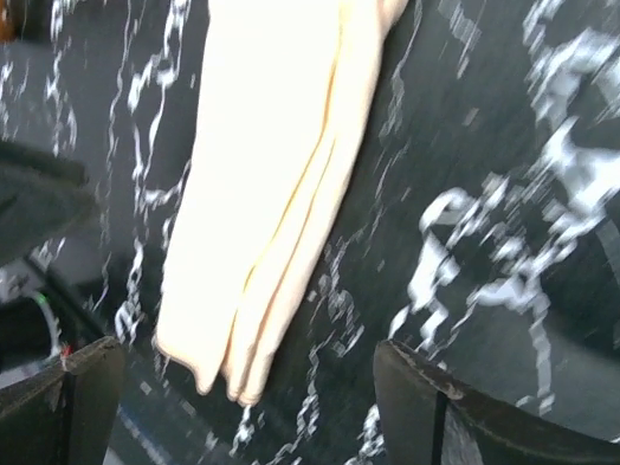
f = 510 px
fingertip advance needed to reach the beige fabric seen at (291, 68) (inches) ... 5.0
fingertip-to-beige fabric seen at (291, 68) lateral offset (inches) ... right 0.7
